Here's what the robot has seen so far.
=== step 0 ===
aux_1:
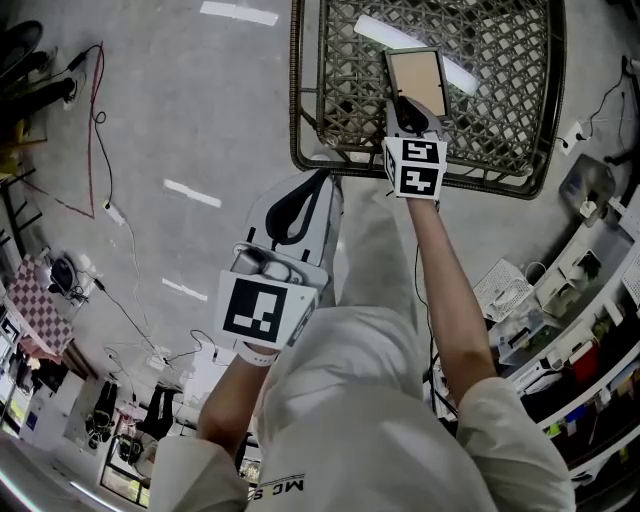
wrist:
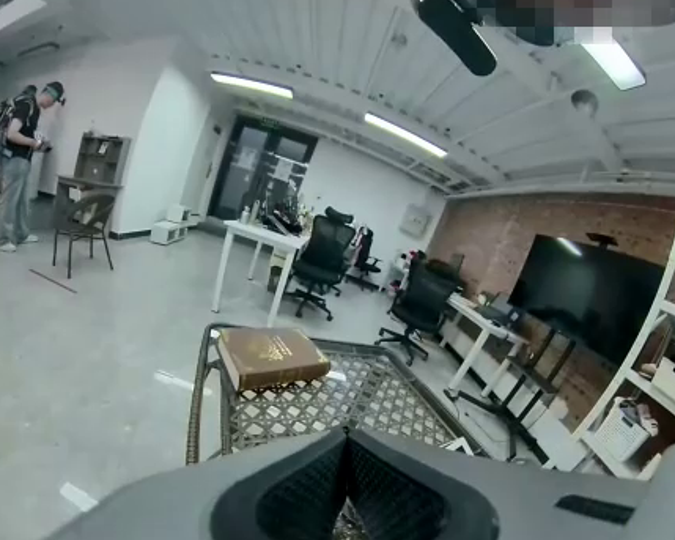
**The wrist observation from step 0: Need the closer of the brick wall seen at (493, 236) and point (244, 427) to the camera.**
point (244, 427)

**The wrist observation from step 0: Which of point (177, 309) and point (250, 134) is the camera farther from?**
point (250, 134)

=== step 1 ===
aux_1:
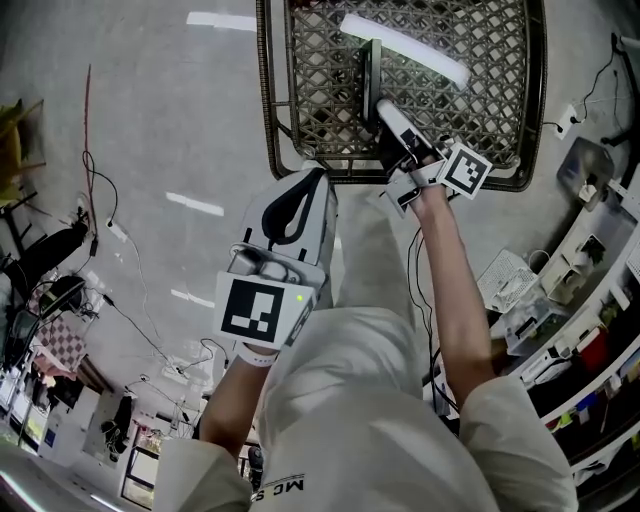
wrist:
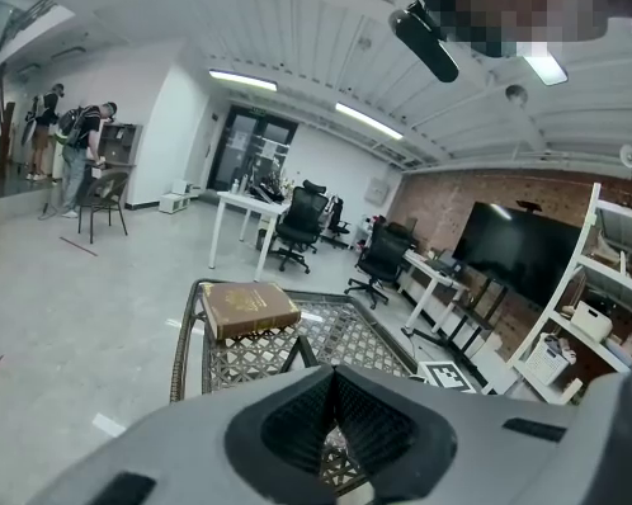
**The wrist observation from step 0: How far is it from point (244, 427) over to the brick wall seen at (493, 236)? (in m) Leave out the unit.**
3.77

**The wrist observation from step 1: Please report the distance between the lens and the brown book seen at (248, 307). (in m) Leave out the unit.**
0.42

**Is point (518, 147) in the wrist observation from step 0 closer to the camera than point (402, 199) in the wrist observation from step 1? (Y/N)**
Y

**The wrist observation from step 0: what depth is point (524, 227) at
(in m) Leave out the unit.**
2.57

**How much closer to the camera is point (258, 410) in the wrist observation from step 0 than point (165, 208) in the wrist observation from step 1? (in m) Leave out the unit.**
2.43

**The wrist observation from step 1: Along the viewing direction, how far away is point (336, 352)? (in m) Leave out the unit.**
0.45

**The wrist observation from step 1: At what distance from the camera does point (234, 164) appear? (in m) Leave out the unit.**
4.65

